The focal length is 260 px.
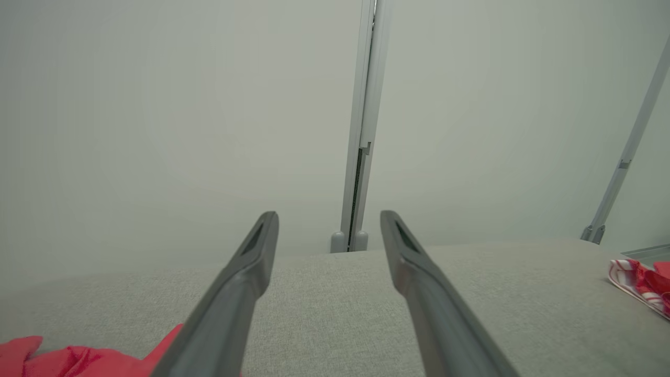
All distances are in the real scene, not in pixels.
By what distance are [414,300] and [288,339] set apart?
224 mm

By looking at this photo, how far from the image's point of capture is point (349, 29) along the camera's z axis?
57.7cm

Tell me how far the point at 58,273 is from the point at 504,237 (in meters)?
1.363

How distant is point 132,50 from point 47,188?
14.39 inches

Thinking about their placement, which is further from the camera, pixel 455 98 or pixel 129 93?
pixel 455 98

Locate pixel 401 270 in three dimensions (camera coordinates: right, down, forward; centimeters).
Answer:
(2.1, 2.2, 8.0)

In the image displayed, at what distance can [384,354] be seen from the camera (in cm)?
24.4

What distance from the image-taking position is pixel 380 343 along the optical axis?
25.5 centimetres

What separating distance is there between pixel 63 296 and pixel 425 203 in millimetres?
803

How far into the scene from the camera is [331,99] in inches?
24.62

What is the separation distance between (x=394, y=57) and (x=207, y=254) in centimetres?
70.5

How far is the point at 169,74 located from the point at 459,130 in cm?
73.8

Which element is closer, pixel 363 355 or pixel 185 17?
pixel 363 355

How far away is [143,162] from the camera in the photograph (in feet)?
1.890

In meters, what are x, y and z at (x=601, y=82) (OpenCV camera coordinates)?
(0.860, -0.382, 0.779)

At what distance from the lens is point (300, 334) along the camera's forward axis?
0.262 metres

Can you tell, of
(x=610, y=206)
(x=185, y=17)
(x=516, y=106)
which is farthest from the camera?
(x=610, y=206)

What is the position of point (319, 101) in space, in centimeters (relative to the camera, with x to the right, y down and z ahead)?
(-3.6, -24.0, 62.0)

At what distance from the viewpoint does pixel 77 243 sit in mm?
605

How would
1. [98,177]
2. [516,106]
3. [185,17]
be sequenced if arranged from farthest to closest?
[516,106] → [98,177] → [185,17]

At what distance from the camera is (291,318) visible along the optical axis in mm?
283

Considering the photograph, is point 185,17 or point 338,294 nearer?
point 338,294

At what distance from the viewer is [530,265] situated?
42.4 cm
